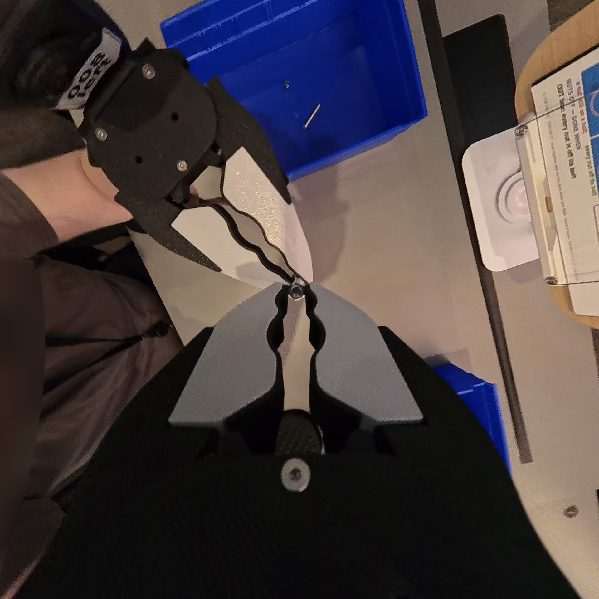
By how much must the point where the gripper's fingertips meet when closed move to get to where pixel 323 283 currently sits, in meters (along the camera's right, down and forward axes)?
(0.047, -0.024, 0.327)

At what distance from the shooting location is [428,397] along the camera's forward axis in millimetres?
70

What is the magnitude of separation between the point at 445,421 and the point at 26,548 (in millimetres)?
442

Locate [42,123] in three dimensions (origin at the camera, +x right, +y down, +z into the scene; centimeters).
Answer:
(-107.2, -73.6, 104.9)

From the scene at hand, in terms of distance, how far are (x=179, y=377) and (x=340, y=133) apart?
466 millimetres

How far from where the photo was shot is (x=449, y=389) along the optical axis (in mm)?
72

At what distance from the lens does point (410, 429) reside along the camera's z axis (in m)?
0.062

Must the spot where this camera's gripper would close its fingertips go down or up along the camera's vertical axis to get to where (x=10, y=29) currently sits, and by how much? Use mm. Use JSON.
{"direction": "up", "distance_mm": 58}

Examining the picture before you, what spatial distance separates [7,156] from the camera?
1072 mm

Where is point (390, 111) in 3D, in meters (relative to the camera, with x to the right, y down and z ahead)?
(0.140, -0.291, 0.389)

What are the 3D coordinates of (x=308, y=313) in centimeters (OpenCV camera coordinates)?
(0.4, 0.7, 12.0)

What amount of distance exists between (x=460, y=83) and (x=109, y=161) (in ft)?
1.719

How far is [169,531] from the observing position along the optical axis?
4.3 cm

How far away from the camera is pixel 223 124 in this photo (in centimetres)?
13.6

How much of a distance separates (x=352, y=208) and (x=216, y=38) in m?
0.302

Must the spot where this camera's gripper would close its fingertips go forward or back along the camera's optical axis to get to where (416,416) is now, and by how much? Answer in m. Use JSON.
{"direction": "back", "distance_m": 0.080}

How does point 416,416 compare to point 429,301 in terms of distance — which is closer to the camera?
point 416,416

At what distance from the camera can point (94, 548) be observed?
0.041m

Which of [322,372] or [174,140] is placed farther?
[174,140]

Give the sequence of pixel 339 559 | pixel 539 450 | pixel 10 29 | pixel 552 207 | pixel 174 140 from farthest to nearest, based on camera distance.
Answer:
pixel 539 450 → pixel 552 207 → pixel 174 140 → pixel 10 29 → pixel 339 559

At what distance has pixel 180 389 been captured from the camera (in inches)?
2.83

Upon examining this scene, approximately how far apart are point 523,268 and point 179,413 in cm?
60.2

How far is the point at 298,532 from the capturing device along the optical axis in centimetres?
4.3

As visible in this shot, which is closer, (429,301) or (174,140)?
(174,140)

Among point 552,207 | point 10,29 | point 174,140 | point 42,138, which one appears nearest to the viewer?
point 10,29

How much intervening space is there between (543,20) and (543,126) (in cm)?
26.9

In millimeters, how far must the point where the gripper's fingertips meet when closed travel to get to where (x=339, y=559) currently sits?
116
